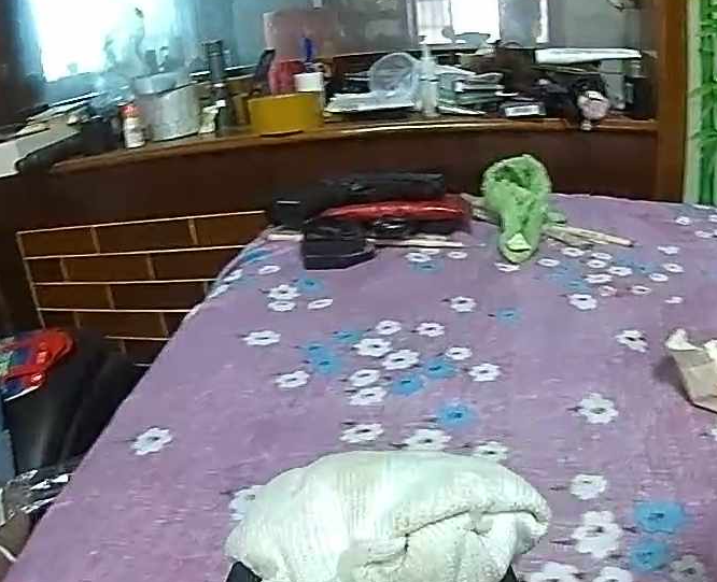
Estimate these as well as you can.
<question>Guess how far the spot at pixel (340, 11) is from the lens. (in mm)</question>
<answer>The camera is 1039 mm from the spot at pixel (340, 11).</answer>
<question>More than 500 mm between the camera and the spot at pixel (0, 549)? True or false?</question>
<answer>True</answer>
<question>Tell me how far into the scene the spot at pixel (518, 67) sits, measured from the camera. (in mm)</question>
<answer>Somewhere near 950 mm.</answer>
